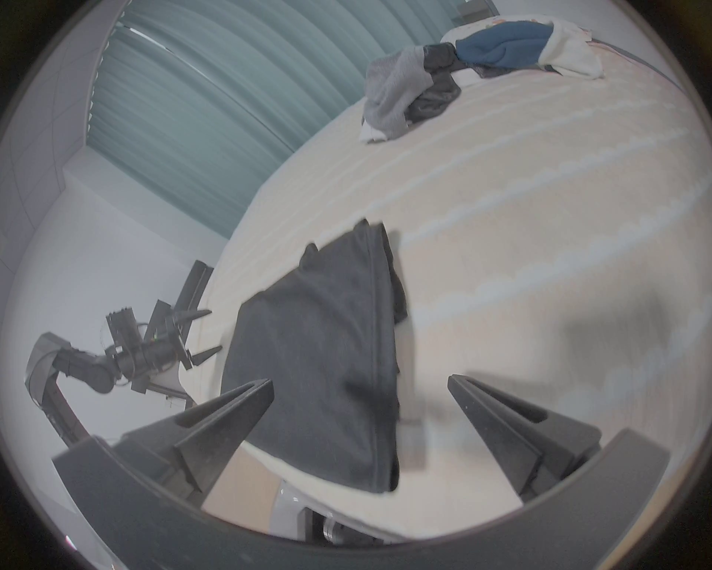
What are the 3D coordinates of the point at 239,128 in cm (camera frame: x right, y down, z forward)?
(-93.6, -125.6, 112.6)

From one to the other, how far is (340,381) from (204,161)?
87.42 inches

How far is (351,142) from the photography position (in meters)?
0.42

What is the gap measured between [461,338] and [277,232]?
1.446 ft

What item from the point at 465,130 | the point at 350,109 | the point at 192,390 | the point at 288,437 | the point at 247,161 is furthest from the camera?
the point at 247,161

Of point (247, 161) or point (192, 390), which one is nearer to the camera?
point (192, 390)

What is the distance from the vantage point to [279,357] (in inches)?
7.45

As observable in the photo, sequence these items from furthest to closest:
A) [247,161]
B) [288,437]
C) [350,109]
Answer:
[247,161], [350,109], [288,437]

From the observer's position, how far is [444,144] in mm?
198

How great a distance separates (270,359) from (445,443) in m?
0.18

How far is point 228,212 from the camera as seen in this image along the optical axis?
190.0 centimetres

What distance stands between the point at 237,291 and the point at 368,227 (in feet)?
1.34

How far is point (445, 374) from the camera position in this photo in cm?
10.5

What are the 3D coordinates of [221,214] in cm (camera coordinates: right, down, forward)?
(-159.9, -83.5, 193.2)

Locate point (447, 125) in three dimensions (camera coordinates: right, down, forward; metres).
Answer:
(0.134, -0.233, 0.214)

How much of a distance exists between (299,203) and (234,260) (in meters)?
0.41

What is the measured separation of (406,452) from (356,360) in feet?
0.24

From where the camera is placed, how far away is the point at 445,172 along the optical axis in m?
0.18

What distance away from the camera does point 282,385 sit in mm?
172

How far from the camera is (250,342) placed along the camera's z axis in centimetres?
23.5

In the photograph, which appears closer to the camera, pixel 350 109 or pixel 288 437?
pixel 288 437

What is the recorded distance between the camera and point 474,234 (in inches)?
5.21

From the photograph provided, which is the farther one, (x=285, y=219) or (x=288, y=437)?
(x=285, y=219)
